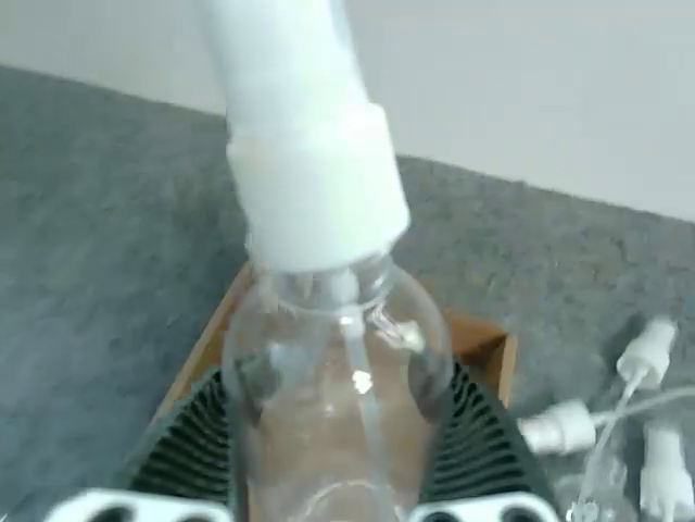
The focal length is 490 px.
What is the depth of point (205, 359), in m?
0.250
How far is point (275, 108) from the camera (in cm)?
7.2
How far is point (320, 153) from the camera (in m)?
0.073
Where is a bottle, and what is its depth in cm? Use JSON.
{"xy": [339, 367], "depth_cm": 8.8}
